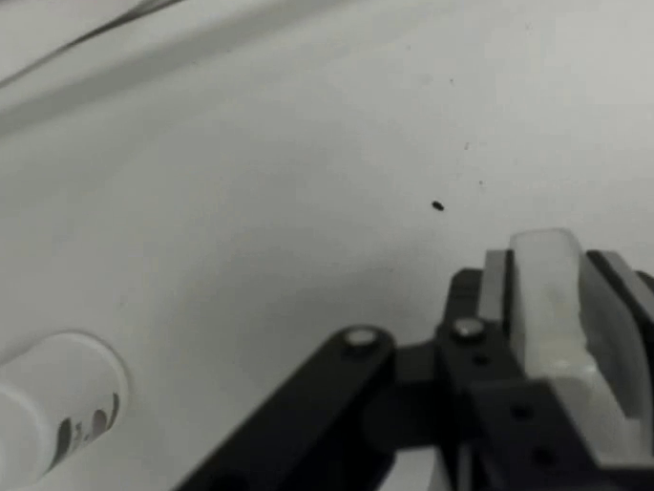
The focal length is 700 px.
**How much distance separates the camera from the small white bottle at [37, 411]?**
Around 254 mm

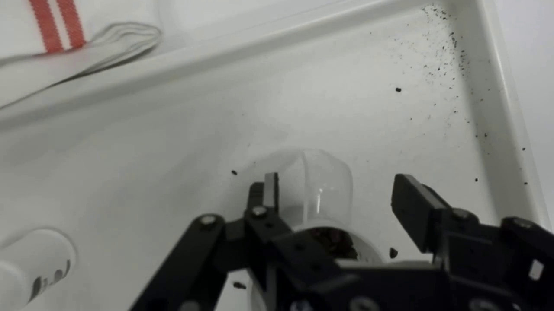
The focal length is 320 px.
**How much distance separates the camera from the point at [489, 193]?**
Around 266 mm

